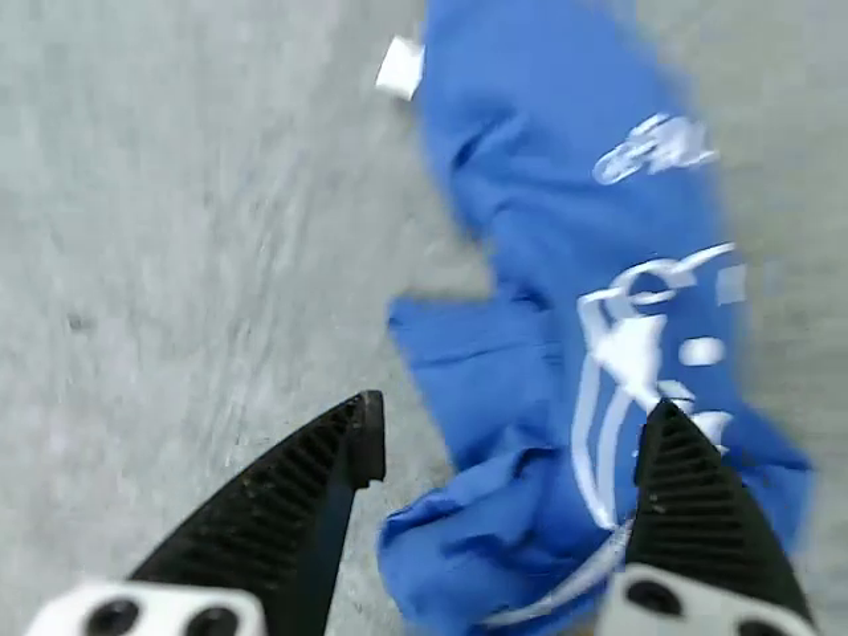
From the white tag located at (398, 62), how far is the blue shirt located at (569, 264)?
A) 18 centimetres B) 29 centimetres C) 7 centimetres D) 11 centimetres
D
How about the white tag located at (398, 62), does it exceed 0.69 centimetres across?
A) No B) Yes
B
